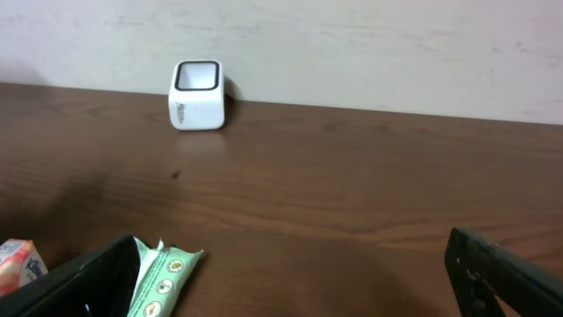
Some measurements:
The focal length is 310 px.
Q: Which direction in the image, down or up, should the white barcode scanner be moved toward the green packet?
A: down
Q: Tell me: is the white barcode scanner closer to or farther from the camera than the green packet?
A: farther
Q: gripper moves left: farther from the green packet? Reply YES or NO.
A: NO
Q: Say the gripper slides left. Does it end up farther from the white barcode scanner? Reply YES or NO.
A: NO
